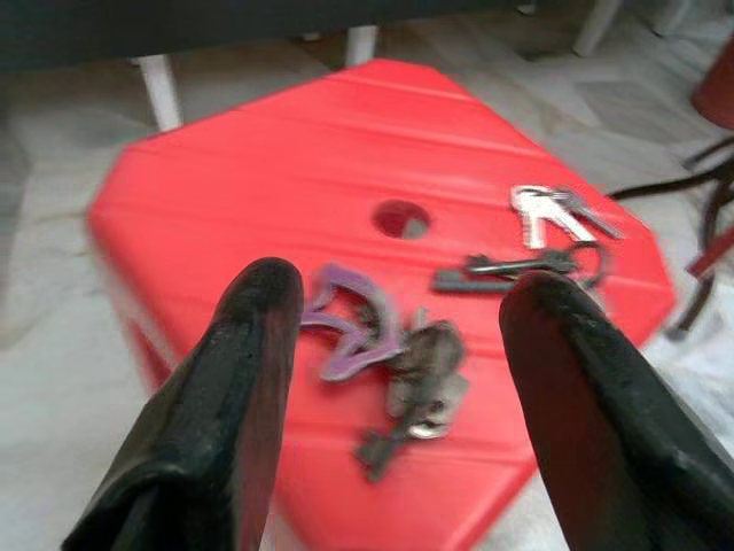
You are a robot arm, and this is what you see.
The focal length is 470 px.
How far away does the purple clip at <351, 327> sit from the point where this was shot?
20.0 centimetres
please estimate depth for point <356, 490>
17.7 centimetres
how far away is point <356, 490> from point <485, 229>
15.6 centimetres
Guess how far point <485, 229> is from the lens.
26.3 centimetres
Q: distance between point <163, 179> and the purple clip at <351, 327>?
13.7 centimetres
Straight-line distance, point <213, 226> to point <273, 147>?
6.8 centimetres
